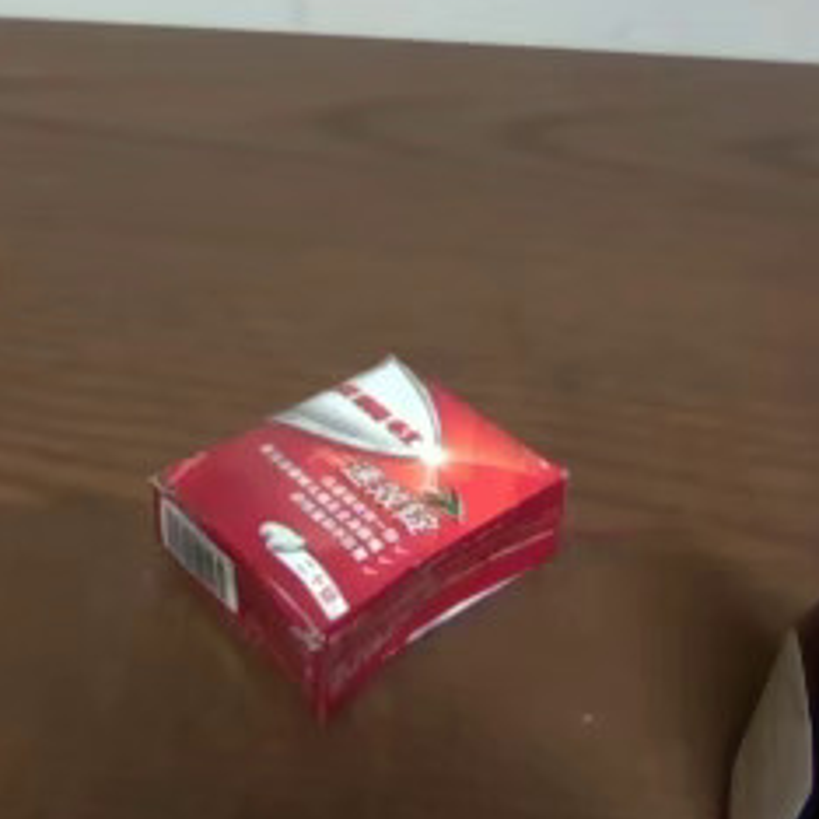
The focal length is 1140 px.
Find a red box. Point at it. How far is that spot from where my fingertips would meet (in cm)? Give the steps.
Where the fingertips would meet: at (298, 654), depth ≈ 9.5 cm
Red box: at (376, 509), depth ≈ 28.2 cm
Forward = object depth - fingertip depth = 28.2 - 9.5 = 18.7 cm
Right of the fingertips ≈ 1.7 cm
Down from the fingertips ≈ 3.0 cm
Distance = √(forward² + right² + down²) = √(18.7² + 1.7² + 3.0²) = 19.0 cm
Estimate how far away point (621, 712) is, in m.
0.279
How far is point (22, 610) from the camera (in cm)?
30.1
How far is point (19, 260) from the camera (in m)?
0.438
